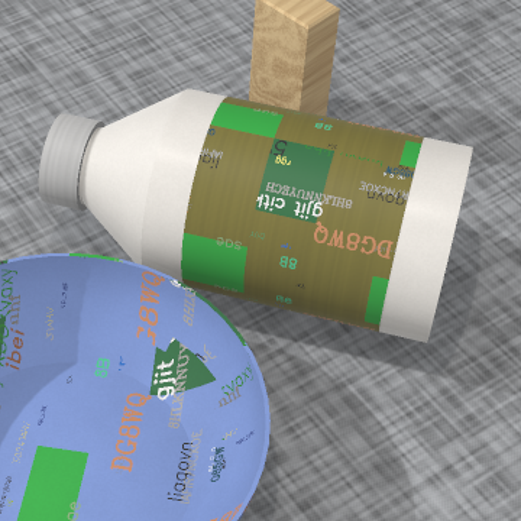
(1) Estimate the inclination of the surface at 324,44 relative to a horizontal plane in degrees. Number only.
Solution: 90
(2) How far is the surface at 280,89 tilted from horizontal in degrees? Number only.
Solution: 90
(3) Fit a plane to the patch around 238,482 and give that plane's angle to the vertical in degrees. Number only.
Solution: 34
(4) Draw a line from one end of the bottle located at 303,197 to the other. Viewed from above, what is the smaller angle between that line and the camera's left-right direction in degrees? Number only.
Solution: 14
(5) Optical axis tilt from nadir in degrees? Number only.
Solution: 41
